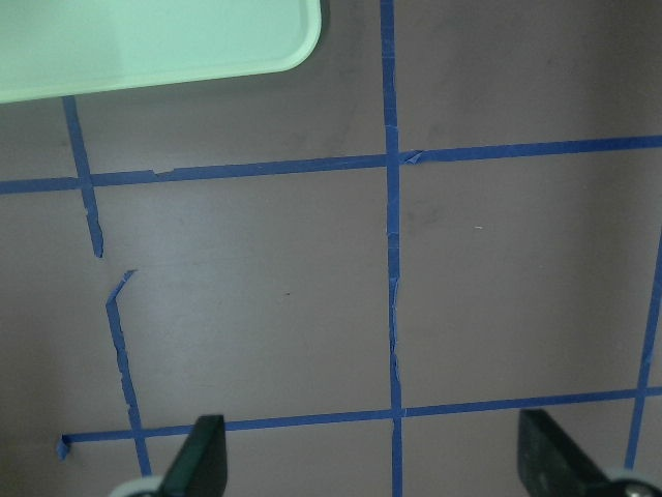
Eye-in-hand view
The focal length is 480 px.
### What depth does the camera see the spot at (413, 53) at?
36.3 cm

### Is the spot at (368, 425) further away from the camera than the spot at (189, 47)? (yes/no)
Yes

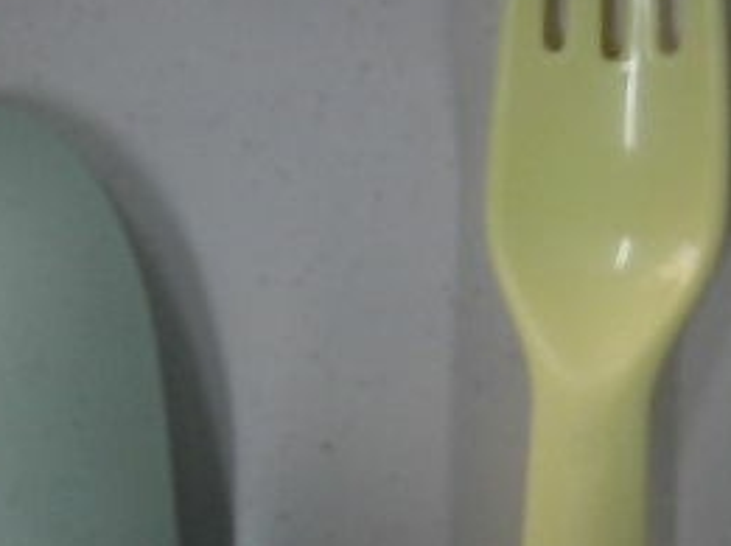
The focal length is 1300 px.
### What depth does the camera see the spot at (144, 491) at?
14.4 cm

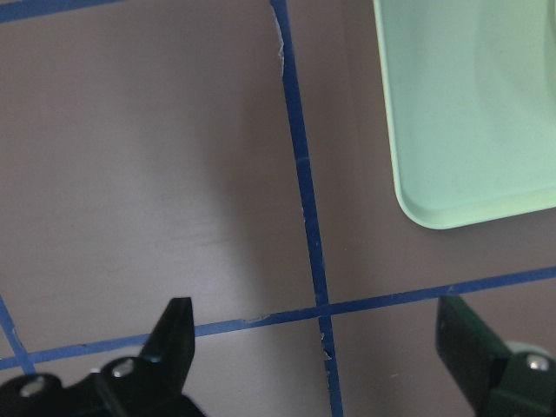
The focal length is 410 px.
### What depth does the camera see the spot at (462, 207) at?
29.2 cm

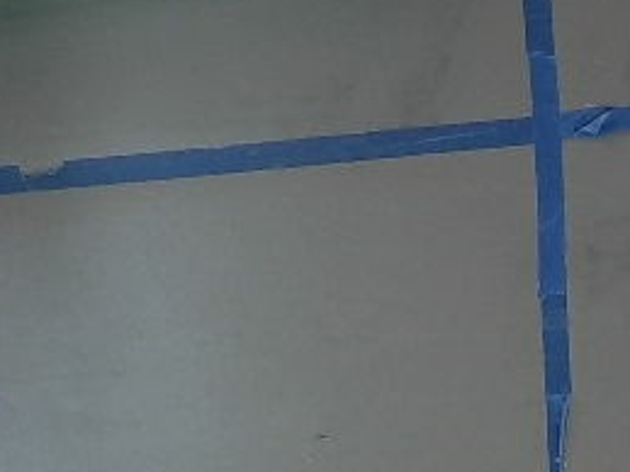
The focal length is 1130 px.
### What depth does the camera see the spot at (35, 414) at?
43.4 cm

